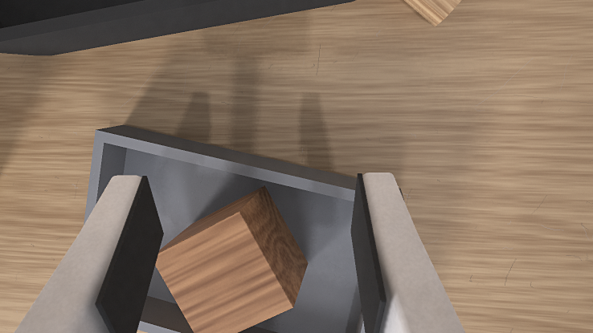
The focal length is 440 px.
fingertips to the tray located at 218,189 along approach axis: 12 centimeters
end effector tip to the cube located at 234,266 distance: 12 centimeters
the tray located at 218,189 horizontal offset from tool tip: left by 4 centimeters
